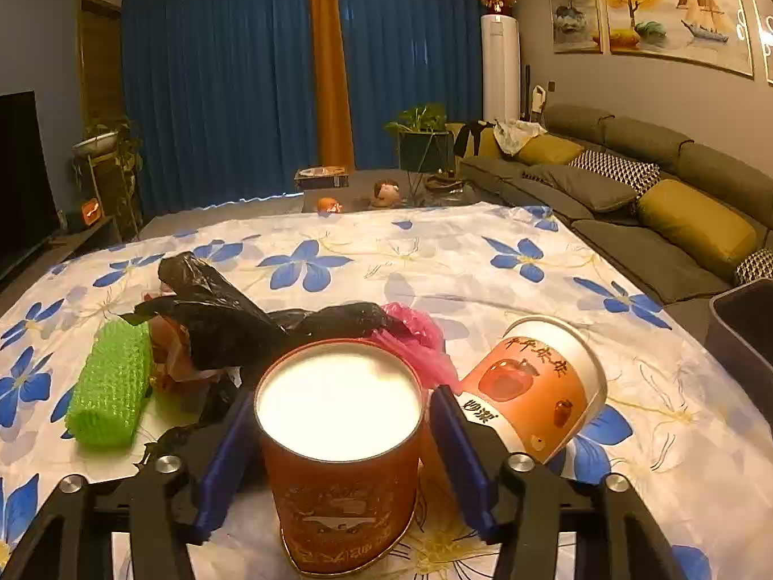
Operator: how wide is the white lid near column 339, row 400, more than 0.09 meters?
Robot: no
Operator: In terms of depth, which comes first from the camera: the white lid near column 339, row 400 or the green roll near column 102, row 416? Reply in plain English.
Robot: The white lid is closer.
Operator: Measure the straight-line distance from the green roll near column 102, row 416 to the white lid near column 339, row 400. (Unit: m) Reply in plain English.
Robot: That's roughly 0.149 meters.
